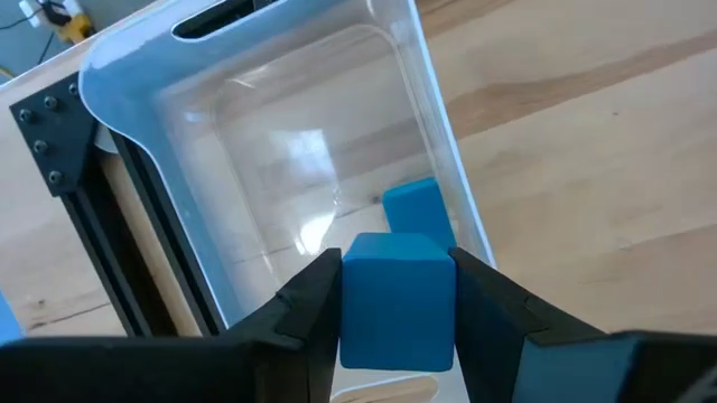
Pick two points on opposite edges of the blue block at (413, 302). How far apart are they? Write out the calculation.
True span ~ 2.7 cm
Edge pixels: (343, 301), (454, 303)
Span in the image = sqrt((454 - 343)**2 + (303 - 301)**2) = 111 px
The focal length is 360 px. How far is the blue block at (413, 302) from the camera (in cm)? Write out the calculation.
Depth = focal length * true span / span in the image = 360 * 2.7 / 111 = 8.8 cm
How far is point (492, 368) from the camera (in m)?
0.07
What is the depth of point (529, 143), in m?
0.20
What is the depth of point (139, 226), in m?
0.25
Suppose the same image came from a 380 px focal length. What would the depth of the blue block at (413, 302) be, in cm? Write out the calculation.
Depth = focal length * true span / span in the image = 380 * 2.7 / 111 = 9.2 cm
